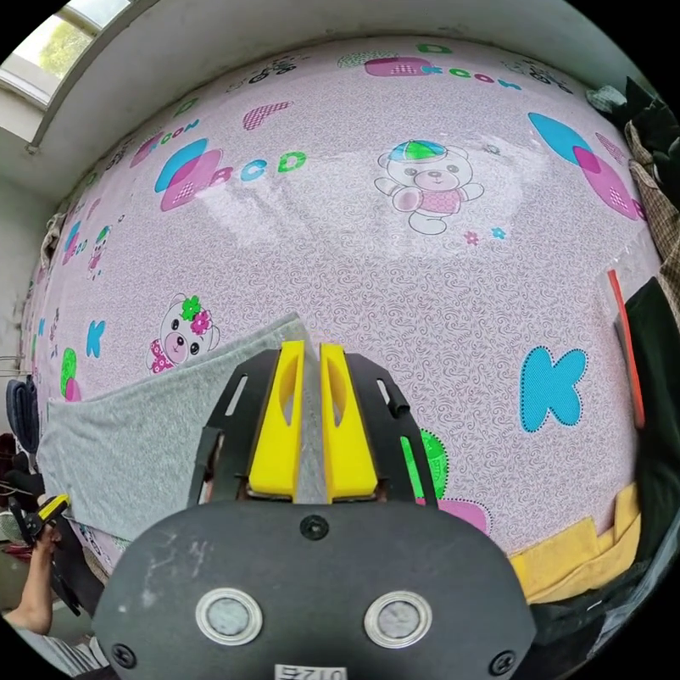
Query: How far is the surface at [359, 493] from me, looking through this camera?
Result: 58 millimeters
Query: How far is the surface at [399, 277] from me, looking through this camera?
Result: 179 millimeters
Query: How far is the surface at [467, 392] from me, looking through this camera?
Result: 158 millimeters
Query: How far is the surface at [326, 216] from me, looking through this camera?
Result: 199 millimeters
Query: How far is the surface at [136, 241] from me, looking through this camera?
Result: 262 millimeters
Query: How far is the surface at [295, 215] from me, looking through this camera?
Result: 206 millimeters
